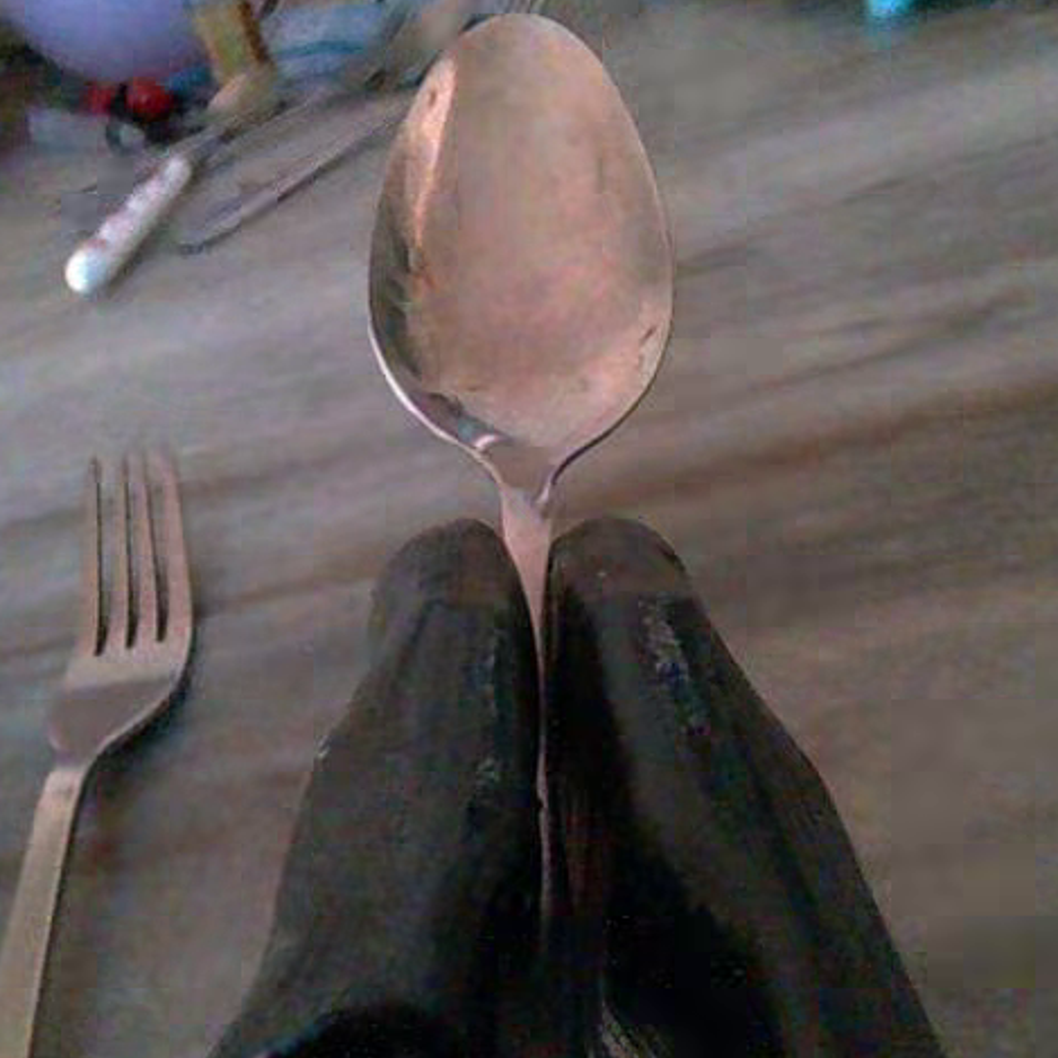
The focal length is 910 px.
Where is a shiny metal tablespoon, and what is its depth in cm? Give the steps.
Pixel: (519, 237)
Opposite edges: (368, 322), (673, 322)
Size in the image = 673 - 368 = 305 px
Actual size: about 4.2 cm
Distance = focal length * actual size / size in the image = 910 * 4.2 / 305 = 12.5 cm
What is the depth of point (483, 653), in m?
0.071
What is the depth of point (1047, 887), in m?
0.095
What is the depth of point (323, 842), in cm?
6.0
